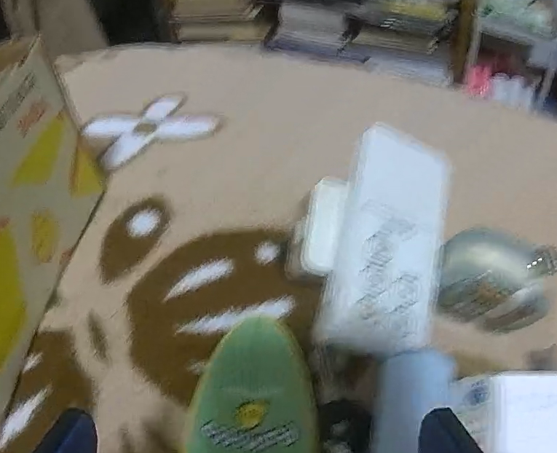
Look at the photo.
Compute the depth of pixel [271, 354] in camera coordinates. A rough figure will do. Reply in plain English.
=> 20cm from the camera.
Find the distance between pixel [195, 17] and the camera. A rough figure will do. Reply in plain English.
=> I'd estimate 97cm.
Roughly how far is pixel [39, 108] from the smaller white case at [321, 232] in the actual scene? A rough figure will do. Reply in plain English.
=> That's roughly 15cm.
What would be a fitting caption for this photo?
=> Assorted small household items sit on a patterned tabletop with cluttered shelves behind.
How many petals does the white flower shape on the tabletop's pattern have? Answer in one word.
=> Four
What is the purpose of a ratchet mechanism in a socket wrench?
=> It lets the handle swing back without turning the fastener, so the wrench need not be lifted off and repositioned.
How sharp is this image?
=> Blurry, with soft details throughout
